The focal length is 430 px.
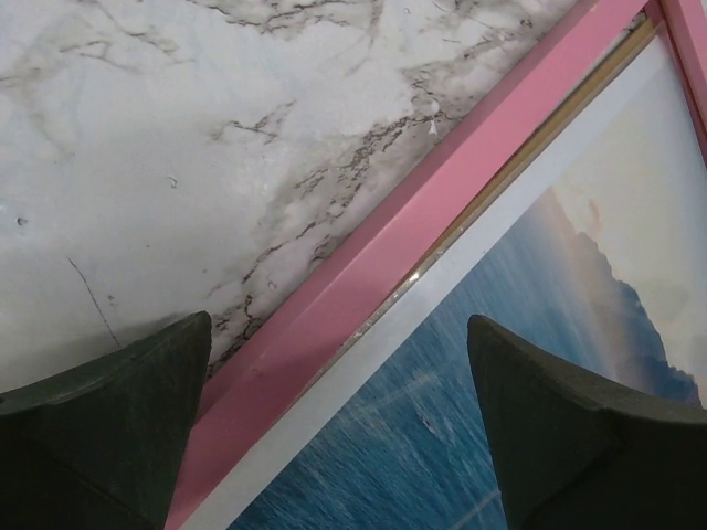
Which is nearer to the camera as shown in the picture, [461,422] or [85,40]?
[85,40]

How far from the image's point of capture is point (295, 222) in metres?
0.165

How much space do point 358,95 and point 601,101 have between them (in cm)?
14.9

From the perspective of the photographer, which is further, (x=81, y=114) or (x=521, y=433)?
(x=81, y=114)

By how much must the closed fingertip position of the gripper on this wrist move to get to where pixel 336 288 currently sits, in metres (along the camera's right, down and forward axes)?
(-0.001, -0.012, 0.010)

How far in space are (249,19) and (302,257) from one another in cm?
8.7

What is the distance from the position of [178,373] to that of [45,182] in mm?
70

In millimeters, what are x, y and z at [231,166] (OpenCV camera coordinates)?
(-44, -37, 152)

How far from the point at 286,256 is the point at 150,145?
0.059 metres

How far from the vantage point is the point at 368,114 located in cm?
17.5

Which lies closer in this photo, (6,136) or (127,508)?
(127,508)

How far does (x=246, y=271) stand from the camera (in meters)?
0.158

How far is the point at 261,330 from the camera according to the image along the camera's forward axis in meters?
0.160

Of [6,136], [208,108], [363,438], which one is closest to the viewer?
[6,136]

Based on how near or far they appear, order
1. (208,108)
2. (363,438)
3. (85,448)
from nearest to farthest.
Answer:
1. (85,448)
2. (208,108)
3. (363,438)

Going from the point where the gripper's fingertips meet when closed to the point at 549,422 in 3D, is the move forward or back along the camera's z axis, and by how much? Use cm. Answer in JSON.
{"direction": "back", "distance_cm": 6.3}

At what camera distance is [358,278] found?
0.528 ft

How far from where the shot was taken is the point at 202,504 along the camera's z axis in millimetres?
157

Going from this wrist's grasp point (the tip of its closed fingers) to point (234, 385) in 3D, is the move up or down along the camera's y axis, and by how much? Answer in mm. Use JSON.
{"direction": "down", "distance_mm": 21}

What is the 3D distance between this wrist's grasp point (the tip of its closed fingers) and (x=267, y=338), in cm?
2.7

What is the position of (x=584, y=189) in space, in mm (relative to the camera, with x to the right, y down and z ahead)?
(125, -44, 236)

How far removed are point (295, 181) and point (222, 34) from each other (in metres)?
0.055

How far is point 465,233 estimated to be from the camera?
0.652 ft

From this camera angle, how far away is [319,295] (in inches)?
6.19

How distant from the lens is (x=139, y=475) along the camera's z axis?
10.1 centimetres

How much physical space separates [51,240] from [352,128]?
0.111 metres

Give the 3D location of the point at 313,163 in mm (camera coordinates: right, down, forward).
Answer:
(-17, -41, 166)
